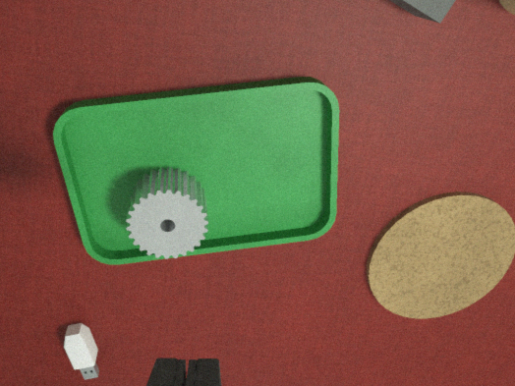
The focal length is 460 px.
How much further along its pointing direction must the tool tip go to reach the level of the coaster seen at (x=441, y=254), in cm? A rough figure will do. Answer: 14 cm in the pointing direction.
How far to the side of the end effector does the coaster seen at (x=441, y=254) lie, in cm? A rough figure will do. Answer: 13 cm to the right to line up with the coaster seen at (x=441, y=254).
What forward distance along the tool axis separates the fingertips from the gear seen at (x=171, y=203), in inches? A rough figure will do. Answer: I'd say 4 in.
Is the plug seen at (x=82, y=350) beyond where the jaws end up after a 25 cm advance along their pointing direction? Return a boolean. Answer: False
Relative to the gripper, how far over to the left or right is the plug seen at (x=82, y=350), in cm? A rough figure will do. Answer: It comes to 7 cm to the left.
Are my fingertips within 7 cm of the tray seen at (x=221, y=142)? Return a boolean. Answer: False
